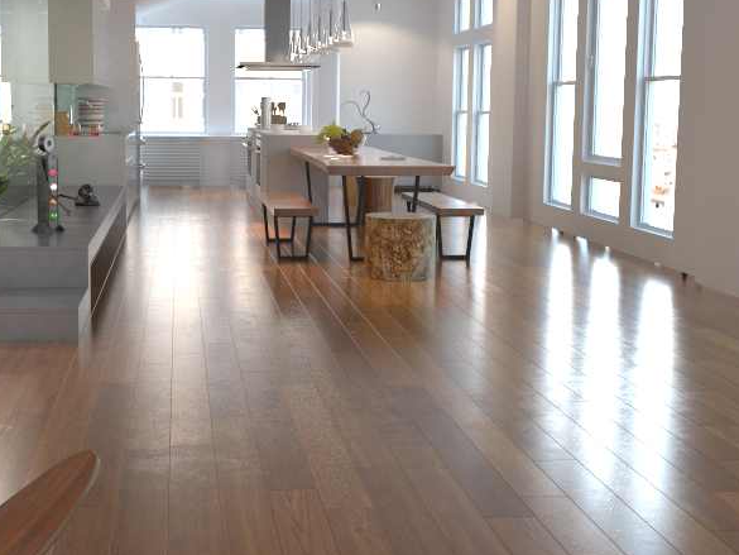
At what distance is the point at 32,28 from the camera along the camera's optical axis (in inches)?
342

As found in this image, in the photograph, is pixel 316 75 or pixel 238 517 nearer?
pixel 238 517

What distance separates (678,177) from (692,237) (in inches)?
18.1

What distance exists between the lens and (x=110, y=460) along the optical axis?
351 cm

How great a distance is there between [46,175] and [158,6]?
8.30 m

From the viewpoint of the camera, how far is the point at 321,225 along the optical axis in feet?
33.8

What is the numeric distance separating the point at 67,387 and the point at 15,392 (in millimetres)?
203

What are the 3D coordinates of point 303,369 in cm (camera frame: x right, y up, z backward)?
(-28, -39, -477)

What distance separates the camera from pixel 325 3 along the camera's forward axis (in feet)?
49.1

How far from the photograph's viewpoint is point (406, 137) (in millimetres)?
14543

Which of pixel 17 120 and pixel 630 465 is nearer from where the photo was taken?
pixel 630 465

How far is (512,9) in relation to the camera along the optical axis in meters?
11.1

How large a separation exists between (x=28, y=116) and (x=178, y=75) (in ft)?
22.0

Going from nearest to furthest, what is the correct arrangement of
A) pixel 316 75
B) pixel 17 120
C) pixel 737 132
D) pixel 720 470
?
pixel 720 470
pixel 737 132
pixel 17 120
pixel 316 75

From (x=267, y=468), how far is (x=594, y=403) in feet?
4.77

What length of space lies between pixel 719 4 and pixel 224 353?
395 centimetres

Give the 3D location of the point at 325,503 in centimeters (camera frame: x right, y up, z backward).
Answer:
(-13, -64, -320)

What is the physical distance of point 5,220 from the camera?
6.93 m

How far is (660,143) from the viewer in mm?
8327

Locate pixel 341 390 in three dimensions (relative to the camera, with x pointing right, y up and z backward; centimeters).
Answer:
(-11, -44, -445)

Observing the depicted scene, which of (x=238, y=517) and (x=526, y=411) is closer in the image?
(x=238, y=517)

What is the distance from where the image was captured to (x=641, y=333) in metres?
5.71

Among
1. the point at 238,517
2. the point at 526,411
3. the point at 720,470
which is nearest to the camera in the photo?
the point at 238,517
